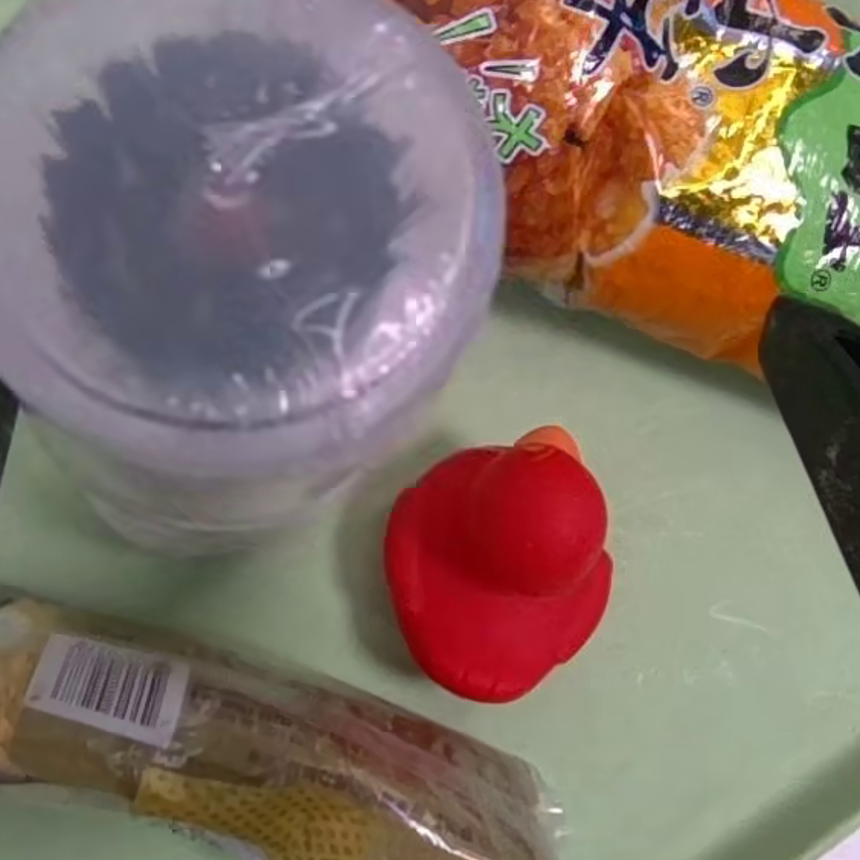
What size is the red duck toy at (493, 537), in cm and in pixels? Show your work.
True span ≈ 4.7 cm
Edge pixels: (469, 448), (535, 683)
Span in the image = √((535 − 469)² + (683 − 448)²) = 244 px
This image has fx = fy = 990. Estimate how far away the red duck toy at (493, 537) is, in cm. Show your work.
Distance from the camera = focal length × true span ÷ span in the image = 990 × 4.7 ÷ 244 = 19.1 cm
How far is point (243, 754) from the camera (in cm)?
16.3
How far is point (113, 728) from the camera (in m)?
0.16
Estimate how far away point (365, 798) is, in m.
0.16
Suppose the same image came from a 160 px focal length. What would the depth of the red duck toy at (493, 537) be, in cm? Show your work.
Distance from the camera = focal length × true span ÷ span in the image = 160 × 4.7 ÷ 244 = 3.1 cm
